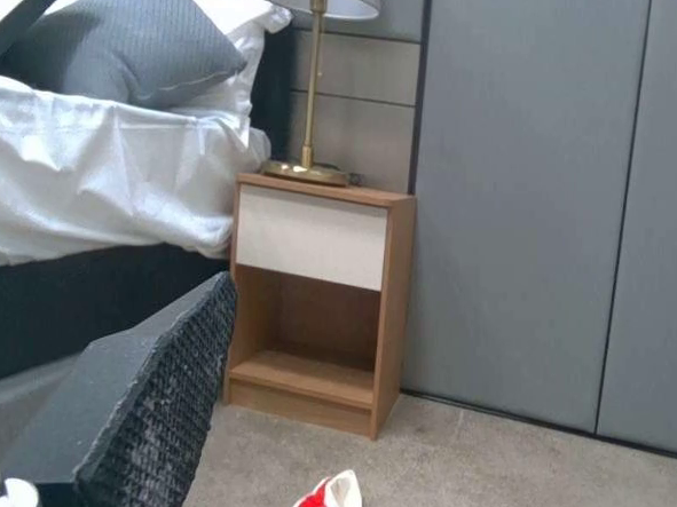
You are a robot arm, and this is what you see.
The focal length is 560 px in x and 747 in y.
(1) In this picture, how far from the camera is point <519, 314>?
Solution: 1.44 m
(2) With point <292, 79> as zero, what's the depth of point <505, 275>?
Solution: -0.25 m
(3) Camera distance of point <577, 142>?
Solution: 1.33 m
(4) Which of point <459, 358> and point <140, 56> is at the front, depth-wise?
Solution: point <140, 56>
